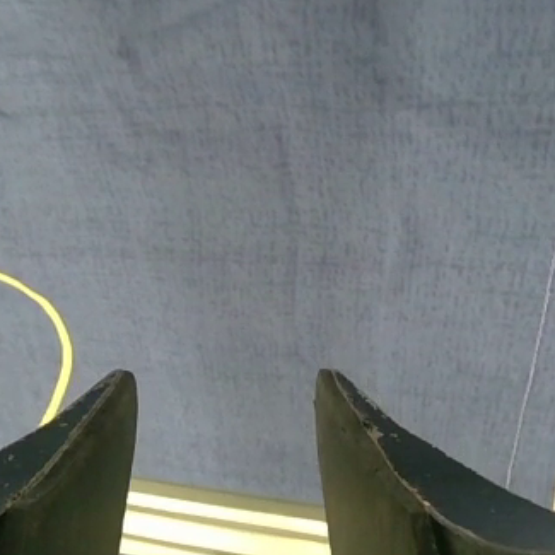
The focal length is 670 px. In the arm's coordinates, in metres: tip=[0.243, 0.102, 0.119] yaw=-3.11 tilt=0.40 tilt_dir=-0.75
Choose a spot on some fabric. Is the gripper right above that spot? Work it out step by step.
Fabric: at (219, 134)
Spot straight below the gripper: (313, 184)
Error right in the image ≈ -0.035 m
Error up in the image ≈ 0.014 m
Image right, in the arm's axes = (cos(yaw), sin(yaw)) = (cos(-3.11), sin(-3.11)) = (-1.000, -0.032)
Image up, in the arm's axes = (-sin(yaw), cos(yaw)) = (0.032, -1.000)
Move = error right × image right + error up × image up = -0.035 × (-1.000, -0.032) + 0.014 × (0.032, -1.000) = (0.035, -0.013) m
Target = tip + move = (0.243, 0.102) + (0.035, -0.013) = (0.278, 0.089) m
Distance to move = √(0.035² + (-0.013)²) = 0.037 m
Lined up (within 0.02 m)? 0.037 ≥ 0.02, so no
